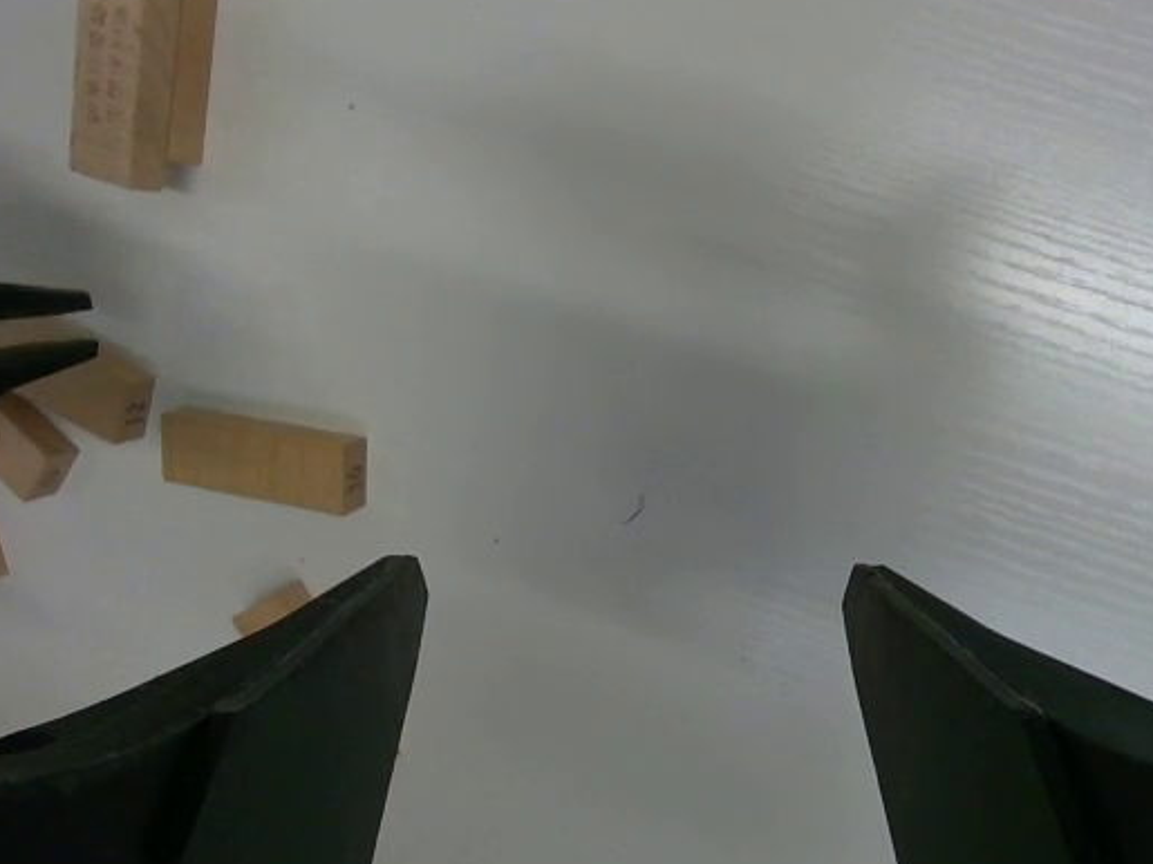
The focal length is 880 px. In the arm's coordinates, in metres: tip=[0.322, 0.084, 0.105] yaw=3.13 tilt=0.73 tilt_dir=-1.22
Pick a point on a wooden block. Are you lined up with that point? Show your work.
Wooden block: pixel (220, 451)
Spot straight below the gripper: (751, 463)
Offset right in the picture ≈ -0.181 m
Offset up in the picture ≈ -0.003 m
Picture right, in the arm's axes = (cos(yaw), sin(yaw)) = (cos(3.13), sin(3.13)) = (-1.000, 0.012)
Picture up, in the arm's axes = (-sin(yaw), cos(yaw)) = (-0.012, -1.000)
Move = offset right × picture right + offset up × picture up = -0.181 × (-1.000, 0.012) + (-0.003) × (-0.012, -1.000) = (0.181, 0.001) m
Target = tip + move = (0.322, 0.084) + (0.181, 0.001) = (0.503, 0.085) m
Distance to move = √(0.181² + 0.001²) = 0.181 m
Lined up (within 0.02 m)? 0.181 ≥ 0.02, so no
